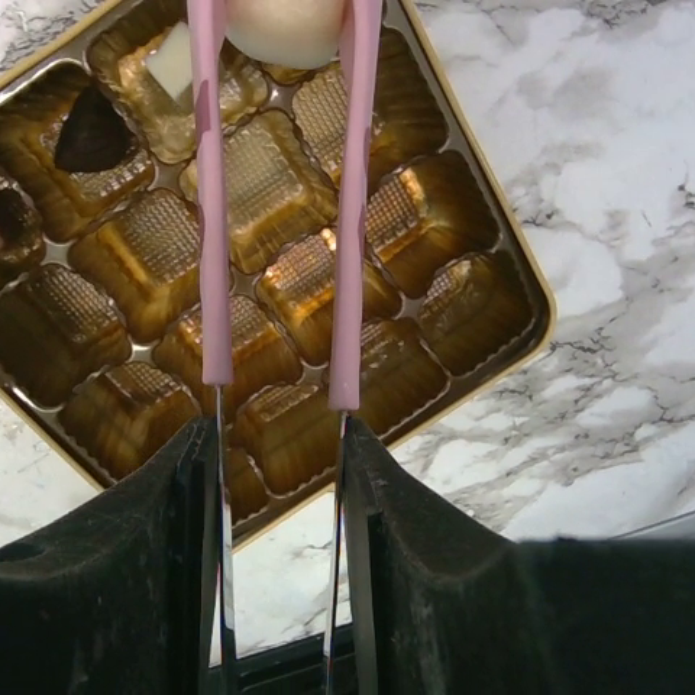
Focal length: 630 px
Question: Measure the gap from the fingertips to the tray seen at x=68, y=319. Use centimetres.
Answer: 14.0 centimetres, roughly.

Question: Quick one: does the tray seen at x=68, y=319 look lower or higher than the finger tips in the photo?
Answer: The tray seen at x=68, y=319 is higher in the photo.

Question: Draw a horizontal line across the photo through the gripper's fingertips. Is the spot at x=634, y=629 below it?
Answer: Yes.

